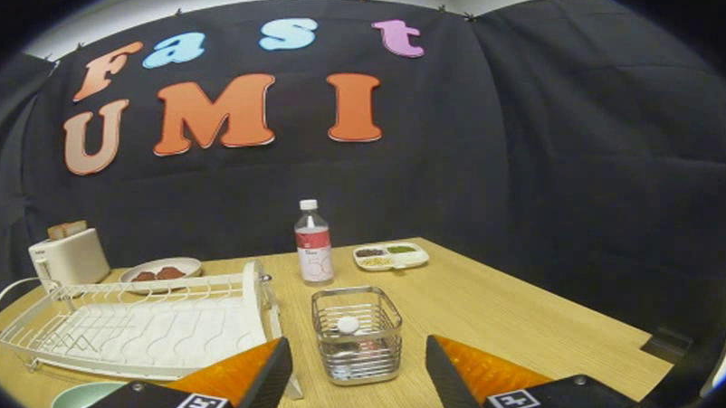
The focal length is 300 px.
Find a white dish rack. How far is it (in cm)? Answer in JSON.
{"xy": [149, 329], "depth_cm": 35.1}
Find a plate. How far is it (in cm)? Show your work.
Pixel: (399, 254)
Endpoints: (354, 259), (426, 253)
Size in pixels = √((426 - 354)² + (259 - 253)²) = 72 px
Physical size ≈ 16.5 cm
Distance = focal length × physical size / size in pixels = 300 × 16.5 / 72 = 68.8 cm
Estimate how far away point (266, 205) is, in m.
0.76
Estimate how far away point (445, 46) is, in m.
0.75
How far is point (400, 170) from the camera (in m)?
0.83
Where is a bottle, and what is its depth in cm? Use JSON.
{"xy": [310, 230], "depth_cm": 52.4}
